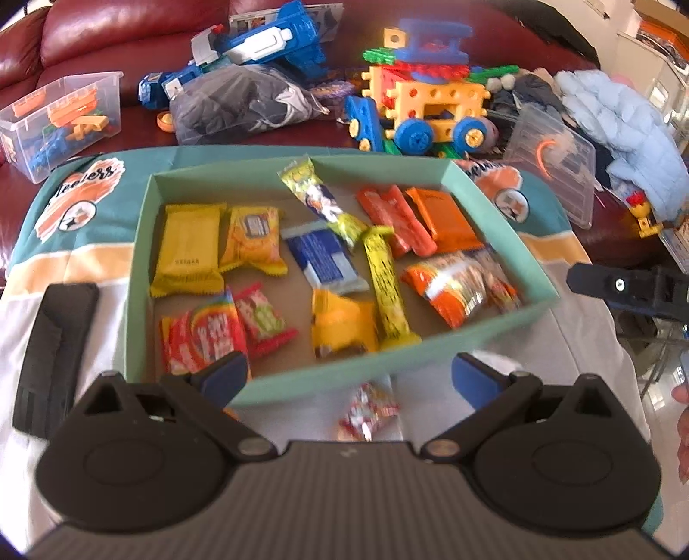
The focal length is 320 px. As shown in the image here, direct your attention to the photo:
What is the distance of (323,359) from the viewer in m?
0.25

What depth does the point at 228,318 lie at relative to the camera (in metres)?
0.23

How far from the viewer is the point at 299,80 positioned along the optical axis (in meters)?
0.63

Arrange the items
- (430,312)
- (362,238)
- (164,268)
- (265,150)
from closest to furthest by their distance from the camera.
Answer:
(164,268) → (430,312) → (362,238) → (265,150)

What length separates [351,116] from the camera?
593 mm

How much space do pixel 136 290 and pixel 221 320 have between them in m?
0.07

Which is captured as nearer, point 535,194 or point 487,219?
point 487,219

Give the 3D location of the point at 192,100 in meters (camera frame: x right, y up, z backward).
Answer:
(-0.281, 0.319, -0.466)

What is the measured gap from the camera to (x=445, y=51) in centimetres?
42.8

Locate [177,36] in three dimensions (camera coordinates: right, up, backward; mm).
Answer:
(-491, 691, -629)

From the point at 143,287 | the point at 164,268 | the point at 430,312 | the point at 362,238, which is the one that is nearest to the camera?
the point at 143,287

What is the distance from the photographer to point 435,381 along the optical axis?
26.2 centimetres

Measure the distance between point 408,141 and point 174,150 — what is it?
0.38 m

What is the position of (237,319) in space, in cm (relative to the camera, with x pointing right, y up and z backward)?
(-8.2, -3.2, -22.6)

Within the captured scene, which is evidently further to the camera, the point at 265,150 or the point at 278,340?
the point at 265,150

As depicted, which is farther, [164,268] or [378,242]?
[378,242]

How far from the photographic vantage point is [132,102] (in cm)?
64.4

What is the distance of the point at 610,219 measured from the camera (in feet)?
2.41

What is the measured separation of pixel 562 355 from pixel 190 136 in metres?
0.64

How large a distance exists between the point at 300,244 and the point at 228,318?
11.4 cm

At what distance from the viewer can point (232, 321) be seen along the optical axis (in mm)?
227

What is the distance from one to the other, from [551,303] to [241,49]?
74.4 centimetres

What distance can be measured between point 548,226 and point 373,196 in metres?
0.30
